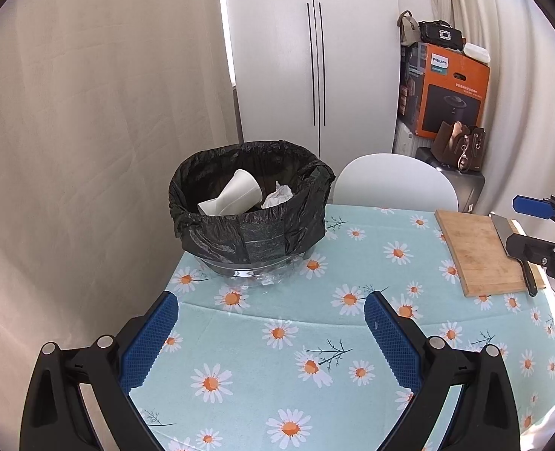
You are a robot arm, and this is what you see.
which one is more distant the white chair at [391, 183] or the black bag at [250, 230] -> The white chair lies farther out.
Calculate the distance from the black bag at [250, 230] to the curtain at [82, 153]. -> Straight line: 405 millimetres.
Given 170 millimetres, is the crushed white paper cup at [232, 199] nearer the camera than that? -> Nope
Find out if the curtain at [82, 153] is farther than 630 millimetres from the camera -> Nope
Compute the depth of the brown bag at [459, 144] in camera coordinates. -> Approximately 802 millimetres.
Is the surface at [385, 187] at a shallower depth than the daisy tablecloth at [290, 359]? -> Nope
